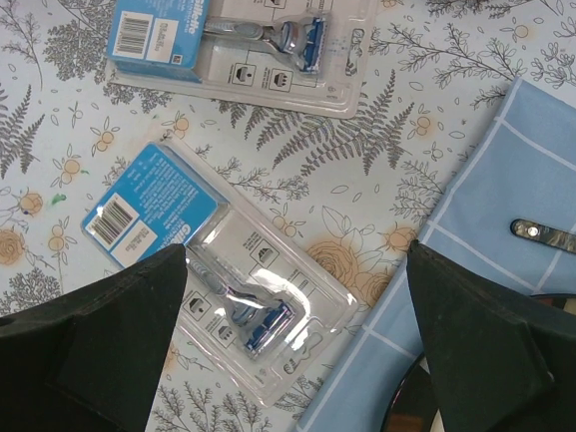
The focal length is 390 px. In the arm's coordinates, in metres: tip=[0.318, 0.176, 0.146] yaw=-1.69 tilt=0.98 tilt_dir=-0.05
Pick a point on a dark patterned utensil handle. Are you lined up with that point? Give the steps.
Dark patterned utensil handle: pixel (564, 240)
Spot straight below the gripper: (319, 249)
Gap right in the image ≈ 0.161 m
Gap up in the image ≈ 0.005 m
Image right, in the arm's axes = (cos(yaw), sin(yaw)) = (cos(-1.69), sin(-1.69)) = (-0.119, -0.993)
Image up, in the arm's axes = (-sin(yaw), cos(yaw)) = (0.993, -0.119)
Move = gap right * image right + gap up * image up = 0.161 * (-0.119, -0.993) + 0.005 * (0.993, -0.119) = (-0.014, -0.160) m
Goal = tip + move = (0.318, 0.176) + (-0.014, -0.160) = (0.304, 0.016) m
Distance to move = sqrt((-0.014)^2 + (-0.160)^2) = 0.161 m
Lined up (within 0.02 m)? 0.161 >= 0.02, so no
